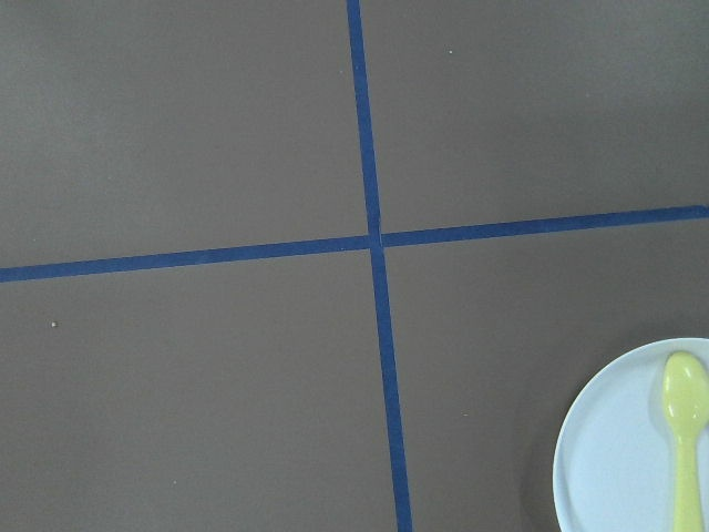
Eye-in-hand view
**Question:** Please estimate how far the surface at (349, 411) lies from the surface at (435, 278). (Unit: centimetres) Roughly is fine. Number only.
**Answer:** 11

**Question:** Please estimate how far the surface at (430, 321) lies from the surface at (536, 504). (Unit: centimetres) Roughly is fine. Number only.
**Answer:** 14

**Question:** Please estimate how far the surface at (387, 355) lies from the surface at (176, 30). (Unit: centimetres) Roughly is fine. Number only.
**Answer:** 29

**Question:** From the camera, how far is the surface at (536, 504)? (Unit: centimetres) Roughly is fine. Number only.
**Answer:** 35

